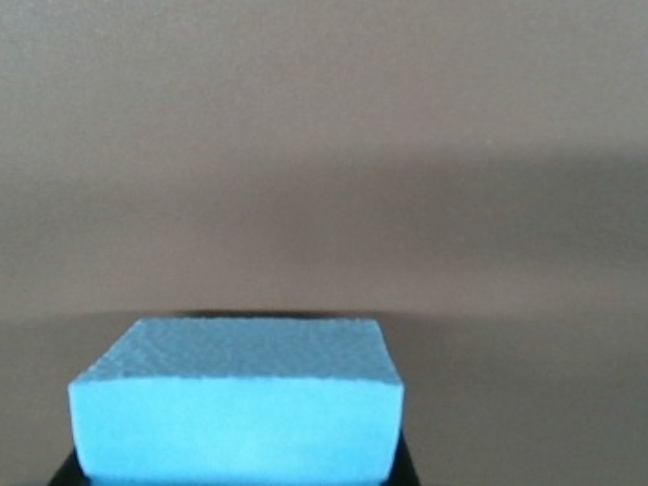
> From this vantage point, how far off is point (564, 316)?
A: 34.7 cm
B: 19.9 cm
B
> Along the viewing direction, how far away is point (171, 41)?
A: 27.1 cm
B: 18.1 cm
B
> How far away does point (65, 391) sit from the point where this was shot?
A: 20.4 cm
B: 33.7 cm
A
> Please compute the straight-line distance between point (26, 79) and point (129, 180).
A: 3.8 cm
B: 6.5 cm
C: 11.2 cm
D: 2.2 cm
A
